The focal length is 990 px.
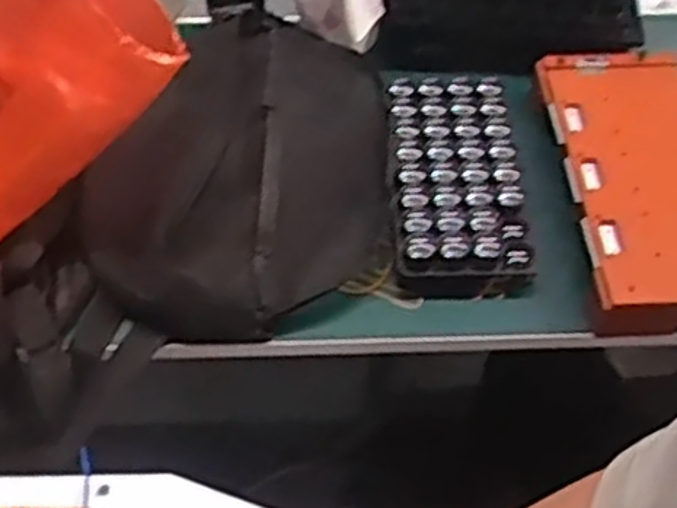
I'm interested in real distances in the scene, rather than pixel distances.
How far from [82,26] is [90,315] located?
200mm

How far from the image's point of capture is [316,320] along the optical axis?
0.685 meters

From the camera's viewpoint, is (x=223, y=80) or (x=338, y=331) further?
(x=223, y=80)

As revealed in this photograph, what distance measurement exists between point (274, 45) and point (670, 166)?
0.329m

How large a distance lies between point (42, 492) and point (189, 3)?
17.80 inches

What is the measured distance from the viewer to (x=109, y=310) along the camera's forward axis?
68.3 cm

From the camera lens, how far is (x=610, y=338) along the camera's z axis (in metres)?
0.690

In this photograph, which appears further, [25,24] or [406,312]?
[406,312]

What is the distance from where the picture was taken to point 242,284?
26.93 inches

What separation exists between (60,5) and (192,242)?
206mm

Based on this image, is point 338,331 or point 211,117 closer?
point 338,331

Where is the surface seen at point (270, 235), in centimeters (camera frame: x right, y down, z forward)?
(-5.0, -1.4, 71.3)

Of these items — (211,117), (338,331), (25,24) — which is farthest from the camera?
(211,117)

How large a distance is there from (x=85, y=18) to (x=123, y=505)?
0.305 meters

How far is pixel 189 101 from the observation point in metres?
0.785

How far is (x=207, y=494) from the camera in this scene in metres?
0.653

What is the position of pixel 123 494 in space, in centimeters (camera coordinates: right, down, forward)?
(-13.7, 15.3, 62.9)

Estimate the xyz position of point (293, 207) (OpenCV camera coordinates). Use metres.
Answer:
(-0.033, -0.034, 0.723)

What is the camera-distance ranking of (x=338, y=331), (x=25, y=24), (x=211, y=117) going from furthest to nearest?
(x=211, y=117), (x=338, y=331), (x=25, y=24)

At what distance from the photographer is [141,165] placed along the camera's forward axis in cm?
74.0

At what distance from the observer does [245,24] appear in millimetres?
842

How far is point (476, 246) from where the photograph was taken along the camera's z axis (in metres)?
0.698

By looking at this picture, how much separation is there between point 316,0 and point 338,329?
0.964ft
